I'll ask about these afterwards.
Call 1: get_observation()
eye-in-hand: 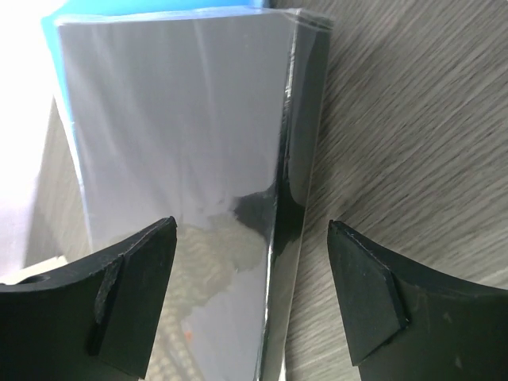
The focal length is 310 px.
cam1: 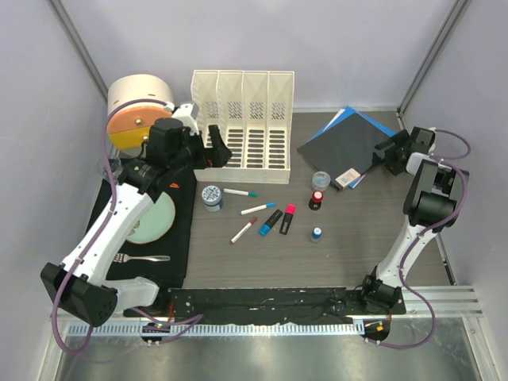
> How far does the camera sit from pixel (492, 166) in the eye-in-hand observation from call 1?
11.2 cm
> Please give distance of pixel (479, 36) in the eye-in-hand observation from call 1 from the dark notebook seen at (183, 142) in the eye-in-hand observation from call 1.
14.6 cm
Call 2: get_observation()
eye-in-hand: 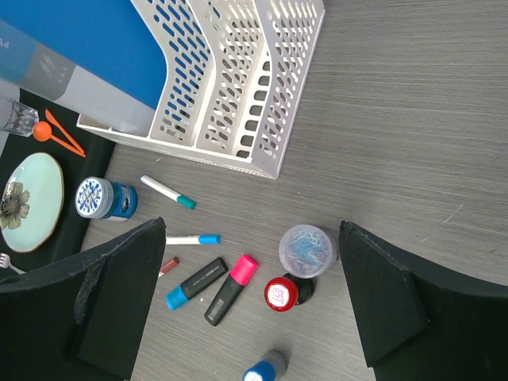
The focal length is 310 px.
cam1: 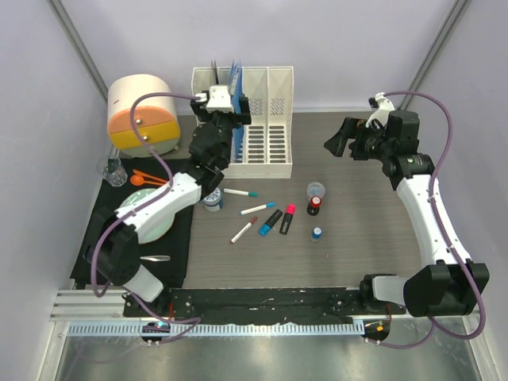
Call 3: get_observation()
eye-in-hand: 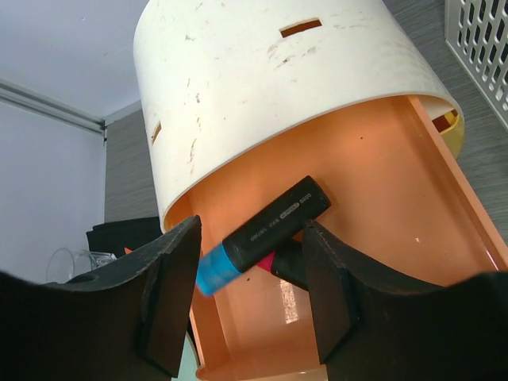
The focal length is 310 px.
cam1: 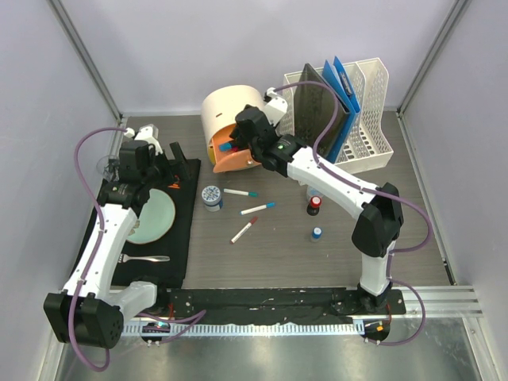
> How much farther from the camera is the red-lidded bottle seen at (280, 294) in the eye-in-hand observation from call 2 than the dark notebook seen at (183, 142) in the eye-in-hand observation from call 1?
13.8 cm
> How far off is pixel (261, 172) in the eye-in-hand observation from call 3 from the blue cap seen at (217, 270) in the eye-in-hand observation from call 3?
8.1 cm
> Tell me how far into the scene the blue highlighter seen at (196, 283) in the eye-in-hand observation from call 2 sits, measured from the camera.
43.6 cm
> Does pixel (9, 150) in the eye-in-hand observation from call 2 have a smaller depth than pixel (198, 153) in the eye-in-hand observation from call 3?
no
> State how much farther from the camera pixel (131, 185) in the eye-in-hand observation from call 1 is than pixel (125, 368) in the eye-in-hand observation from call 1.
14.9 cm
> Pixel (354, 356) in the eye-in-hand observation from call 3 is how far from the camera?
7.4 cm
